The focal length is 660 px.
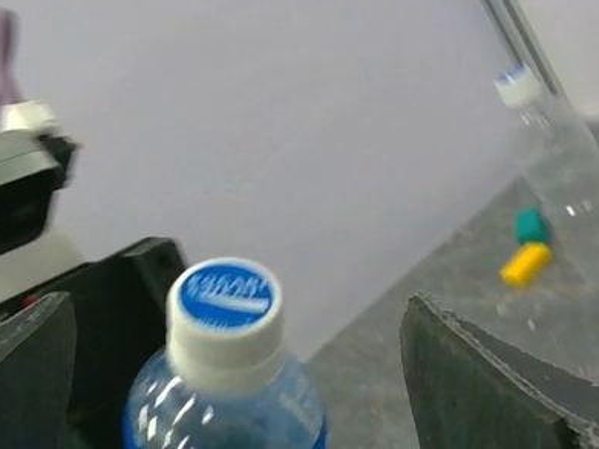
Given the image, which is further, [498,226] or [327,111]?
[327,111]

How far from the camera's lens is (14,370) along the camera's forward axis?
105mm

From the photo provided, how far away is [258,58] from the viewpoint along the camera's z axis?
817mm

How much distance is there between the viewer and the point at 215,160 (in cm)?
81.4

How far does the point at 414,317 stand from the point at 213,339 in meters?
0.051

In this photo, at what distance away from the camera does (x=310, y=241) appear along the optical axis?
0.875m

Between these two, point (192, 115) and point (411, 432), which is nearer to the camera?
point (411, 432)

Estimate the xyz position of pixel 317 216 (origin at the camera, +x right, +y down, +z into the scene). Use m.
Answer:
(0.022, -0.010, 0.875)

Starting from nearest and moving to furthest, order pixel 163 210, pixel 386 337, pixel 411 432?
1. pixel 411 432
2. pixel 386 337
3. pixel 163 210

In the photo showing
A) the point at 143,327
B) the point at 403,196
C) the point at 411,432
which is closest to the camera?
the point at 143,327

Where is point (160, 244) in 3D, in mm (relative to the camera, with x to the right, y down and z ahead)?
(-57, 8, 264)

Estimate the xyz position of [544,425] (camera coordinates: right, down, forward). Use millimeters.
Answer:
(29, 24, 81)

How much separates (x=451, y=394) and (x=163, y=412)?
0.094m

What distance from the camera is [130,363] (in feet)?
0.850

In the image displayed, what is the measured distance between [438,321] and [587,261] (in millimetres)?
536

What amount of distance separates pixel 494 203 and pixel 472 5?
10.84 inches

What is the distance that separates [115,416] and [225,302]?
4.46 inches

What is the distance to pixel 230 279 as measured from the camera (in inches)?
6.77

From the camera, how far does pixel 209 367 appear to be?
167mm

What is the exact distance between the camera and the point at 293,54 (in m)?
0.833

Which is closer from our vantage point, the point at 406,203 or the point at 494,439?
the point at 494,439

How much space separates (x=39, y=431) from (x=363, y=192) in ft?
2.602

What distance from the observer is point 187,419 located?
17.7cm
